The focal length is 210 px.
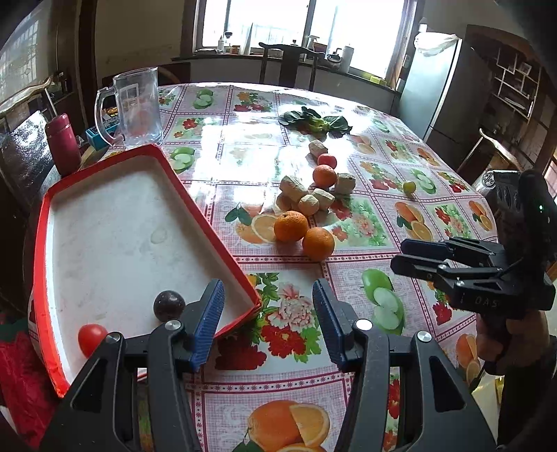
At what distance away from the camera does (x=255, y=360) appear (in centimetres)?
14.9

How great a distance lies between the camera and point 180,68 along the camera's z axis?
3.936 feet

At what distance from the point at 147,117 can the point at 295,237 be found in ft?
1.040

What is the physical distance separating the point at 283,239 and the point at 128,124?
320 mm

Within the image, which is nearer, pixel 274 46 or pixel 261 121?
pixel 261 121

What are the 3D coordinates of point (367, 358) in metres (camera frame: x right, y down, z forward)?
(0.034, 0.044, 0.057)

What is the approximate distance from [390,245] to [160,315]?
274 mm

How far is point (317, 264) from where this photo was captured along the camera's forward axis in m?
0.220

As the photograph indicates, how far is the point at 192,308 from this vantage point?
90mm

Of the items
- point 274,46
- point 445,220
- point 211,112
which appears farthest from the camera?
point 274,46

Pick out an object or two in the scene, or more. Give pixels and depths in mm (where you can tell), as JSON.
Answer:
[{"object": "red tray", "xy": [46, 243]}, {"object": "dark round fruit", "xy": [169, 305], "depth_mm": 147}, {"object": "small red tomato", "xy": [91, 339]}, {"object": "red-rimmed tray", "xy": [104, 222], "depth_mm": 212}, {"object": "table", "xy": [296, 383], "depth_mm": 139}]

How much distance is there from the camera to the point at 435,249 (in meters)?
0.170

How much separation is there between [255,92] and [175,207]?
0.421m

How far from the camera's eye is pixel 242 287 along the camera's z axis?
0.180 m

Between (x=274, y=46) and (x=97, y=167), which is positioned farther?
(x=274, y=46)

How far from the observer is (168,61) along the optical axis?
113.5cm

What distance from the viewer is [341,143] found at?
16.97 inches

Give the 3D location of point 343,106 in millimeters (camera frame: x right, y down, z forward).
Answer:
(232, -373, 551)
